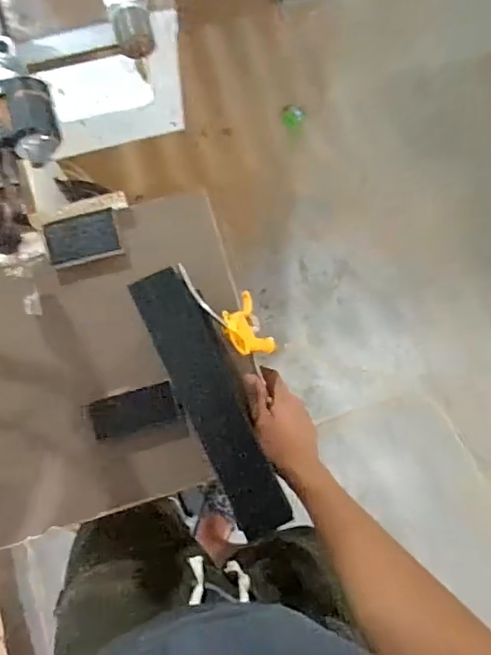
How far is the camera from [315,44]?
1.62m

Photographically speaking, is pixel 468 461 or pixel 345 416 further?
pixel 468 461

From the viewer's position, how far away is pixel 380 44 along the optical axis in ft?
5.33

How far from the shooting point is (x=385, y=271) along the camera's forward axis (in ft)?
6.08

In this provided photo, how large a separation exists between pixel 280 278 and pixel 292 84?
672 millimetres

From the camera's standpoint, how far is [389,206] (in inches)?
72.83

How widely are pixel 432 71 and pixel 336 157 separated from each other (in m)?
0.45

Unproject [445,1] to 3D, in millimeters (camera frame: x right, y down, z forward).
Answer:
(656, -1069, 1642)

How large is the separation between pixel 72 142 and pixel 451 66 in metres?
1.41

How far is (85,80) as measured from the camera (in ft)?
3.23

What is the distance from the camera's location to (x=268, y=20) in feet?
5.16

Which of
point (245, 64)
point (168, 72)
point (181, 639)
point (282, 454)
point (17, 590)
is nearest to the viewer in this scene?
point (181, 639)

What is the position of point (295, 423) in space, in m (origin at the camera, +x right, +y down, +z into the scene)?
(0.063, 0.122, 0.633)

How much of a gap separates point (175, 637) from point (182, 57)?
165.1cm

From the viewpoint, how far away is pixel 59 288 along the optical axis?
0.66 meters

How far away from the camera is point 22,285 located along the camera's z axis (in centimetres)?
65.3

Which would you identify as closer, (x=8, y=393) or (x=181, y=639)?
(x=181, y=639)

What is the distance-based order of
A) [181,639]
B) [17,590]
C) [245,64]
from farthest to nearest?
[245,64] → [17,590] → [181,639]

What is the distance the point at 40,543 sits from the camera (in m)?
1.40

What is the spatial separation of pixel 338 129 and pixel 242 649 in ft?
5.53

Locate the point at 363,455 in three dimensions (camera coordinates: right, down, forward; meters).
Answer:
(0.405, 0.441, 1.720)

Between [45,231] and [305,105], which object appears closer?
[45,231]

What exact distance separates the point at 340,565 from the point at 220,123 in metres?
1.54
